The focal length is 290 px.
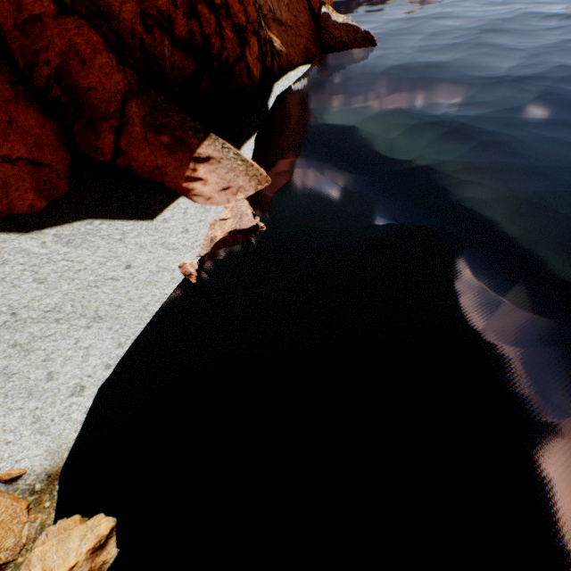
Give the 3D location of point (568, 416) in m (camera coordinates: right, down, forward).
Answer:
(6.23, 2.87, 6.28)

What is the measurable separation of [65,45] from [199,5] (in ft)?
25.5

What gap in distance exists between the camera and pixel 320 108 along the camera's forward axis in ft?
57.5

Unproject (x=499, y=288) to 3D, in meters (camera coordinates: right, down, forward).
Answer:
(6.35, 0.09, 8.48)

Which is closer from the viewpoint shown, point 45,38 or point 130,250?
point 130,250

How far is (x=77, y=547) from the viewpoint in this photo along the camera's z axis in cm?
514

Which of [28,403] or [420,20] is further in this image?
[420,20]

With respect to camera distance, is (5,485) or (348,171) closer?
(5,485)

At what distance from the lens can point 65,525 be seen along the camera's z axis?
5.42 metres

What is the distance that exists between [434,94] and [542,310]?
53.0 feet

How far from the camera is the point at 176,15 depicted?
46.5 feet

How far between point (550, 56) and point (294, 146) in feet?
71.3

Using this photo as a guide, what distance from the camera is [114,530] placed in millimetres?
5555

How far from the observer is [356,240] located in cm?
1014

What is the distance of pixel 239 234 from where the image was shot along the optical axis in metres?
10.4

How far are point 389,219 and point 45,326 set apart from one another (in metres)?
11.5

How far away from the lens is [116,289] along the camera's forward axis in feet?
29.1

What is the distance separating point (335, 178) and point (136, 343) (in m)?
10.2

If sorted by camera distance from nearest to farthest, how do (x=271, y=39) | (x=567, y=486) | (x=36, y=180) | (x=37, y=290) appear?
(x=567, y=486)
(x=37, y=290)
(x=36, y=180)
(x=271, y=39)

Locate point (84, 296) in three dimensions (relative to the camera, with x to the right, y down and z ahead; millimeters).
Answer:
(-6012, 333, 8531)

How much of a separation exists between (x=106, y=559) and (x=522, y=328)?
35.0 feet

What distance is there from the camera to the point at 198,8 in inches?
580

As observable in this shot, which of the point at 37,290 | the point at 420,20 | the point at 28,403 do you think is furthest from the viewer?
the point at 420,20
